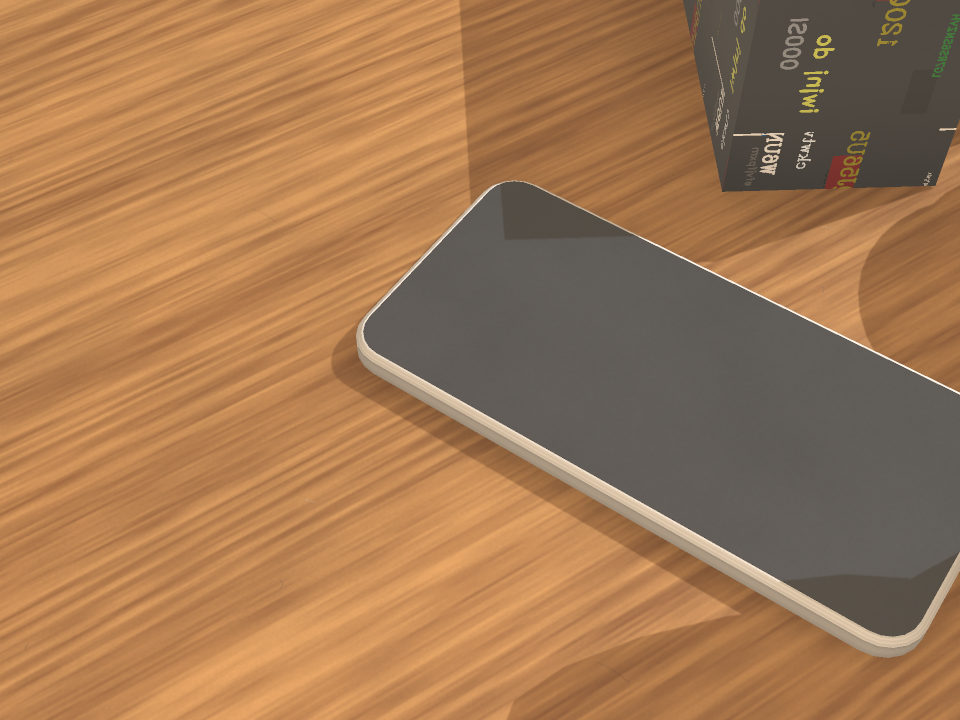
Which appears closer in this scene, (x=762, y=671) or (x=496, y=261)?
(x=762, y=671)

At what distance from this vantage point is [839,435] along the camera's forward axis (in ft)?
1.16

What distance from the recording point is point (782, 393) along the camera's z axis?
36.2 centimetres

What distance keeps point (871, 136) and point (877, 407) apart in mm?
86

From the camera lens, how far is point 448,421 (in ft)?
1.20

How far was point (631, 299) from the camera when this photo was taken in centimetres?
38.1

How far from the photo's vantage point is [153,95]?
441mm

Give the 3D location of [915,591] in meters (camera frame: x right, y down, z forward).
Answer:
(0.100, 0.053, 0.328)

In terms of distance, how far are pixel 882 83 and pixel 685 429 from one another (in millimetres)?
112

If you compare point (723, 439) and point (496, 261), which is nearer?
point (723, 439)

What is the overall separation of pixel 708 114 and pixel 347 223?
11.5 cm

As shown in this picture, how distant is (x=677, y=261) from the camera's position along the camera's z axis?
38.9cm

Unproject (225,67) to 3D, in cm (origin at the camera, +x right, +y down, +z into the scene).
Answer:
(-8.0, -9.2, 44.9)

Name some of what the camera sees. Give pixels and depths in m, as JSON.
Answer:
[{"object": "phone", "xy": [687, 409], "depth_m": 0.359}]

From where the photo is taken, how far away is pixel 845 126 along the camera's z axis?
0.40m

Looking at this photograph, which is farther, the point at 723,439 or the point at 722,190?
the point at 722,190

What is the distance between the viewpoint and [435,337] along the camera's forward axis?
1.223 ft

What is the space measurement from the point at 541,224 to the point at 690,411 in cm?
7.3
